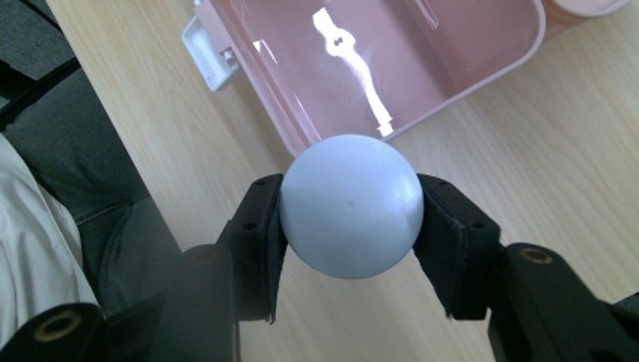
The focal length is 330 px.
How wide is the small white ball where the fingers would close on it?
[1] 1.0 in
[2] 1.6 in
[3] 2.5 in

2

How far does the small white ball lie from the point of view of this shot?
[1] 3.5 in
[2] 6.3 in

1

